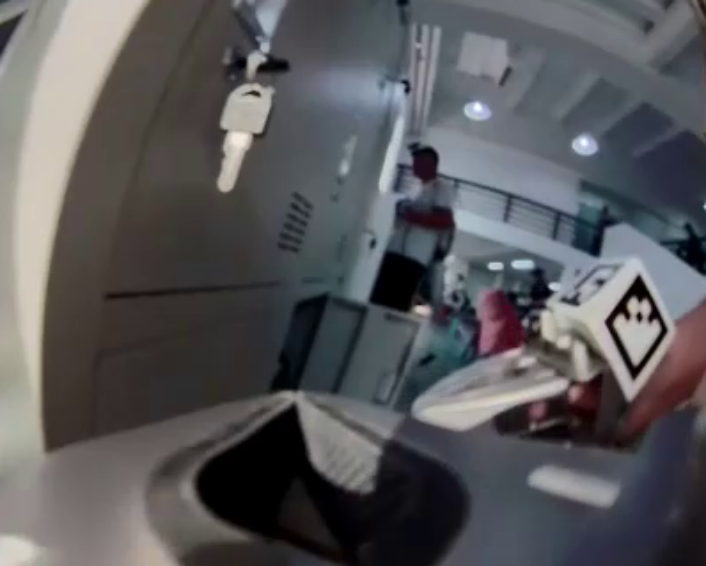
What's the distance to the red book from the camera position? No red book in view, so I can't say.
